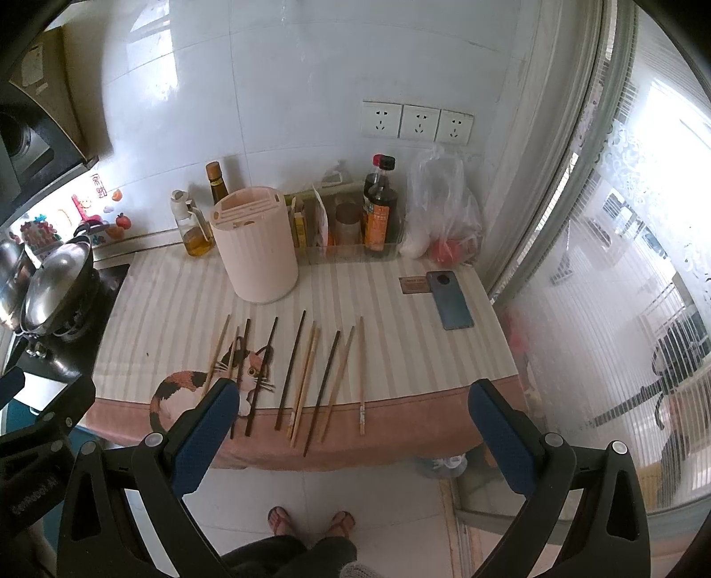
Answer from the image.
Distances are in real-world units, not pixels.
Distance of the spot at (345, 343) relative to the spot at (245, 240)?
Answer:
Approximately 27.7 cm.
Distance of the spot at (191, 122) relative to the spot at (540, 343)?
Answer:
Approximately 101.1 cm.
Distance of the spot at (215, 353) relative to the spot at (331, 466)?
Answer:
Approximately 32.7 cm.
depth from camera for the spot at (191, 122)
Answer:
Approximately 42.7 cm.
The spot at (215, 353) and the spot at (540, 343): which is further from the camera?
Answer:
The spot at (540, 343).
Say the depth of the spot at (345, 343).
Answer:
Approximately 54.4 cm.
Is the spot at (354, 371) at a shallower depth than the spot at (245, 240)?
Answer:
No.
Give me the depth of the spot at (331, 466).
Answer:
Approximately 46.0 cm.
